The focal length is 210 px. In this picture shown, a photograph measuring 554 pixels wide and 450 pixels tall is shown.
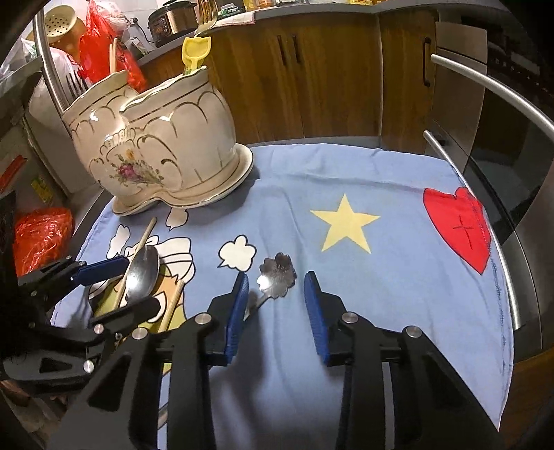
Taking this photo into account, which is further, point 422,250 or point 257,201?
point 257,201

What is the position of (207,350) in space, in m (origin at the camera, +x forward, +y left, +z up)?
(0.064, 0.024, -0.044)

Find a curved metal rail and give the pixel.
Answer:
(505, 268)

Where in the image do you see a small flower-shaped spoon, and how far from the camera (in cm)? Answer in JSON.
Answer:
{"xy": [278, 275], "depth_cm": 13.4}

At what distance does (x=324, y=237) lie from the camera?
0.147 metres

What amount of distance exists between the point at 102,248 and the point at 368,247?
27.9 cm

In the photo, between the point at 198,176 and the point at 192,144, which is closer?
the point at 192,144

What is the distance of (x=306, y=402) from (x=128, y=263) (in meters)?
0.185

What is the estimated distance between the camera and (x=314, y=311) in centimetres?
9.3

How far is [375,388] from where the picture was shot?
1.71 inches

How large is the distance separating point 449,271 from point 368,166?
120 mm

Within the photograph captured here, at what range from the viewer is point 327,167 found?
0.630 ft

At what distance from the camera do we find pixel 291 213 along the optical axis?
16.7 cm

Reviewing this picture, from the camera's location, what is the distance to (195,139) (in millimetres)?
136

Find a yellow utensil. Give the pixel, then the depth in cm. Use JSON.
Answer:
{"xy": [195, 52], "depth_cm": 12.5}

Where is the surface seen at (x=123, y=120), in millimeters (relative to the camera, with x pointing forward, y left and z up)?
(127, 125, 88)

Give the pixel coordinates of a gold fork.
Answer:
(207, 15)

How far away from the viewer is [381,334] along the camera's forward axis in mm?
68

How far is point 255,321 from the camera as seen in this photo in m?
0.120

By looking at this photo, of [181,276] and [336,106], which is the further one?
[336,106]

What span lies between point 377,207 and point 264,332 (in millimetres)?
122
